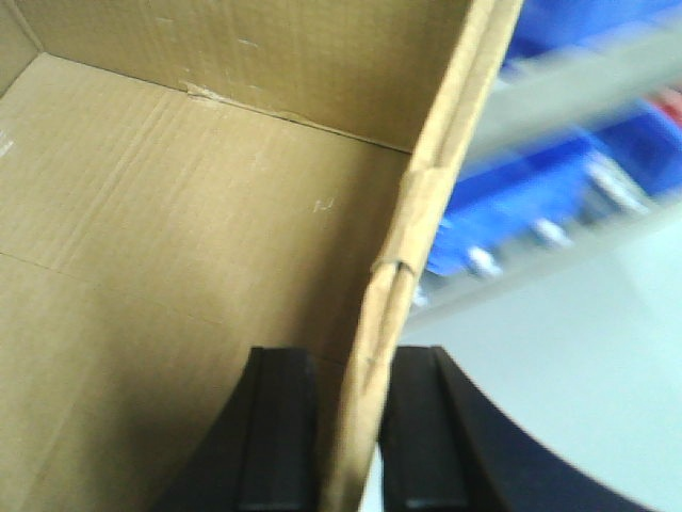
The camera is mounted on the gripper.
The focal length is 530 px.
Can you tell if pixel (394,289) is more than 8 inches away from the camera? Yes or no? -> No
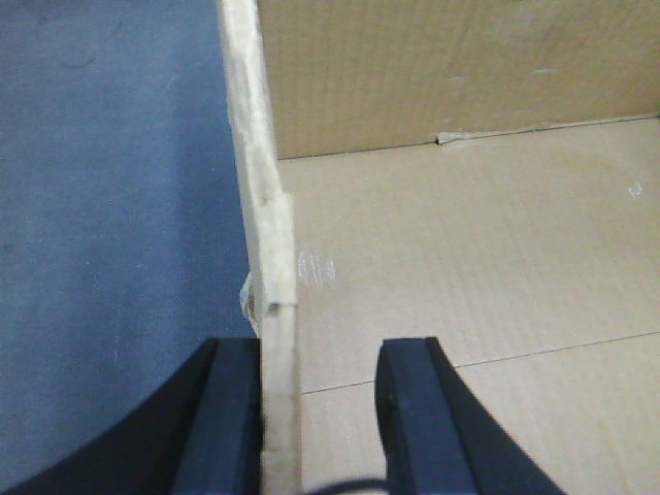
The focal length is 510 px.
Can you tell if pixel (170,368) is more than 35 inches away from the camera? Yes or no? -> No
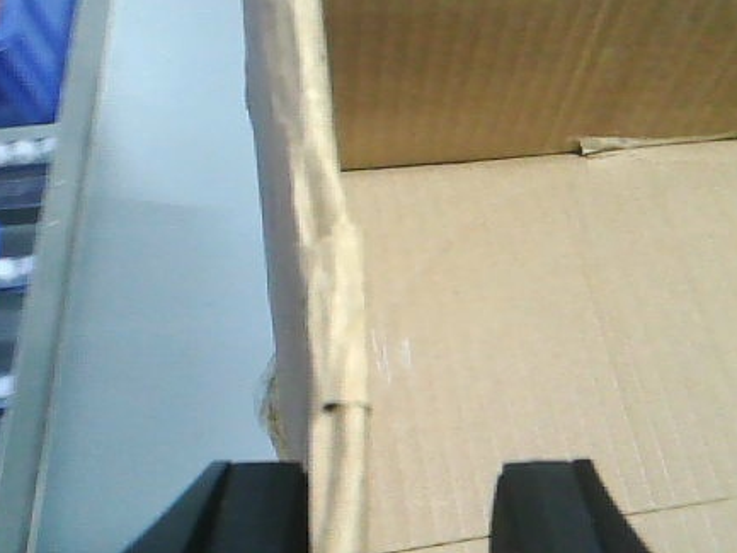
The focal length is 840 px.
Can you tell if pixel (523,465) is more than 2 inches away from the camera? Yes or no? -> Yes
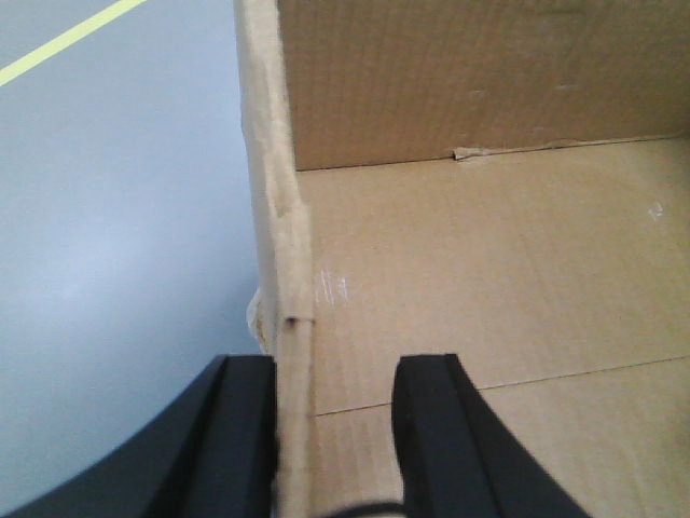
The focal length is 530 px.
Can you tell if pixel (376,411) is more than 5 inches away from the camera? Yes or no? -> Yes
